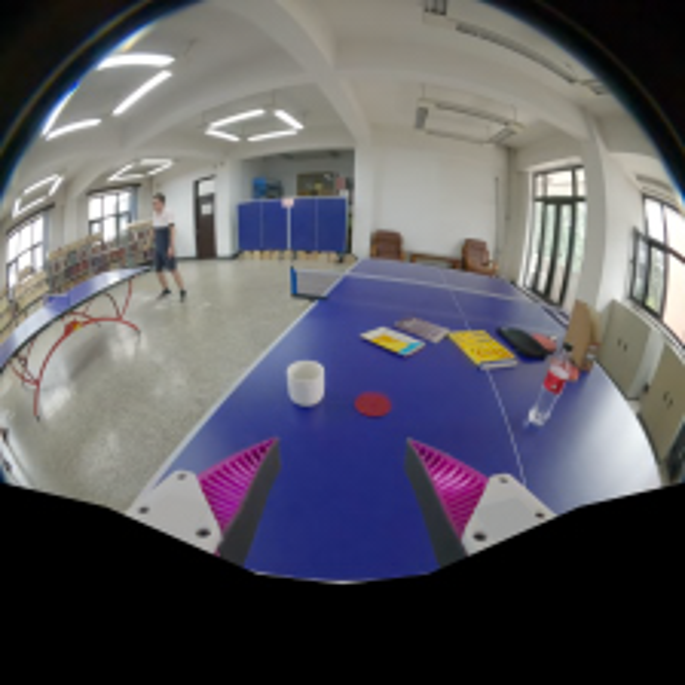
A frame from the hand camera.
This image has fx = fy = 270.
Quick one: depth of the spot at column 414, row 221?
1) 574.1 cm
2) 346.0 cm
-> 1) 574.1 cm
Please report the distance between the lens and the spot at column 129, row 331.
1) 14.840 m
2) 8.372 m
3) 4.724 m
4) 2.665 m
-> 4) 2.665 m
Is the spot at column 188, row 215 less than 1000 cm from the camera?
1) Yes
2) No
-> 1) Yes
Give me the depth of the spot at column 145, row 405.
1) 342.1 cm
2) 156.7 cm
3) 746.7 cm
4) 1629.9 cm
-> 2) 156.7 cm
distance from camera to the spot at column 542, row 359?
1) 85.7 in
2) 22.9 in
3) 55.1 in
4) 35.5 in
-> 4) 35.5 in
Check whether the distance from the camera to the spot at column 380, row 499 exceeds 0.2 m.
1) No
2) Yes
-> 2) Yes
